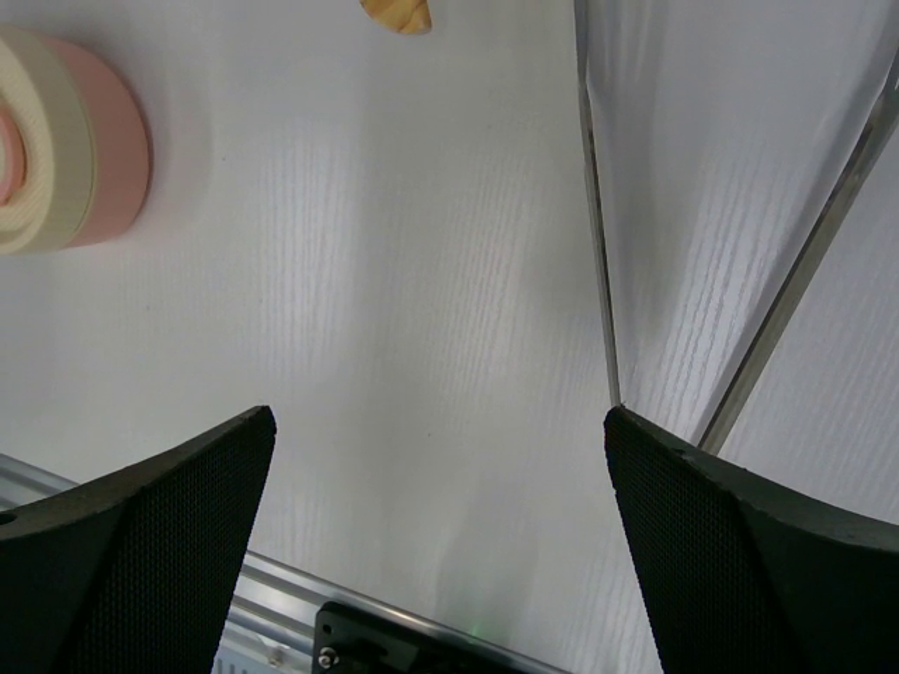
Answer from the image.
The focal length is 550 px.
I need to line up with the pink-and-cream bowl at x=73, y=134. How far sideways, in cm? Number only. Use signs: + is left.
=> +18.0
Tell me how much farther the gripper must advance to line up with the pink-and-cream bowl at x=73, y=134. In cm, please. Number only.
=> 16.9
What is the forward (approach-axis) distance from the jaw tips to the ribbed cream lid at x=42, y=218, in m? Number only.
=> 0.145
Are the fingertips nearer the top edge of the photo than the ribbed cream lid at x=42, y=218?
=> no
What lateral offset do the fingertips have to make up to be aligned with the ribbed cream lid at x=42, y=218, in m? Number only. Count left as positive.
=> +0.201
